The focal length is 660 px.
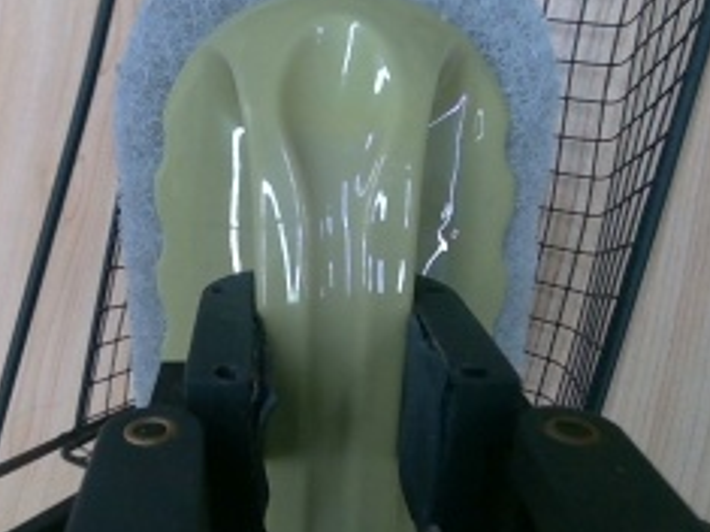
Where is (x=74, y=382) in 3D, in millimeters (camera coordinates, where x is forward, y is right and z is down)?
(291, -132, 55)

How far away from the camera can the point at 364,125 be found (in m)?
0.091

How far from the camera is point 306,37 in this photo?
91 millimetres

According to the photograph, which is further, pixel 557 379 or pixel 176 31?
pixel 557 379

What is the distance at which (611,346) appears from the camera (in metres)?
0.164

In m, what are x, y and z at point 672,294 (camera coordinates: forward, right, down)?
(0.241, 0.107, 0.010)

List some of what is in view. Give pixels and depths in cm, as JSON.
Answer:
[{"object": "scrubber", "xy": [339, 185], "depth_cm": 9.2}]

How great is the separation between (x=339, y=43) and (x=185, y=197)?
0.038m

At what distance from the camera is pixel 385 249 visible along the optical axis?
0.304 feet

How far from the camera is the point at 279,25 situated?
0.303 feet

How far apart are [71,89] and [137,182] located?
0.189 meters

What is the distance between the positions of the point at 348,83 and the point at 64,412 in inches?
10.23

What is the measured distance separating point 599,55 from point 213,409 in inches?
8.56

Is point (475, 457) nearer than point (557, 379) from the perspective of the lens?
Yes

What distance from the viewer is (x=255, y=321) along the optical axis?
92mm

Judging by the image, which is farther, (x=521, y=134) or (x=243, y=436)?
(x=521, y=134)

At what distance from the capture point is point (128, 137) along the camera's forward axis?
5.13 inches

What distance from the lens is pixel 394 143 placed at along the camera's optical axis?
0.091 metres
